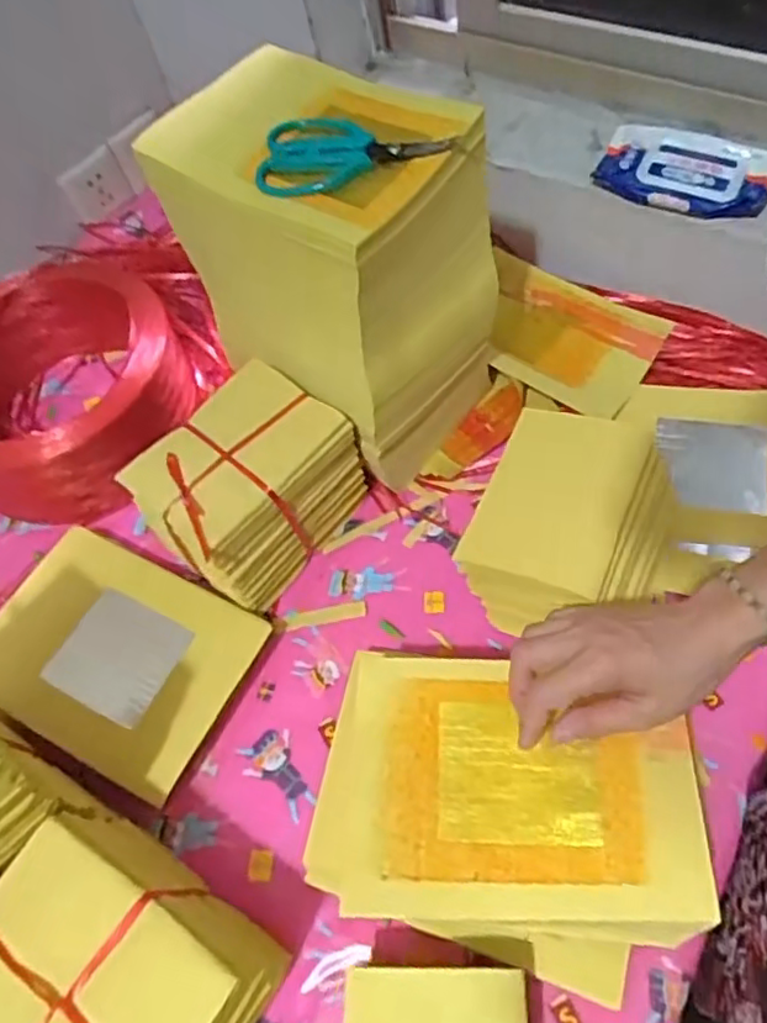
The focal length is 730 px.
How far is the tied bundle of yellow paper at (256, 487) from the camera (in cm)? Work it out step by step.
Opposite edges: (329, 405), (183, 562)
Physical size ≈ 19.7 cm
Apparent size = √((329 − 183)² + (562 − 405)²) = 214 px
Distance = focal length × physical size ÷ apparent size = 730 × 19.7 ÷ 214 = 67.2 cm
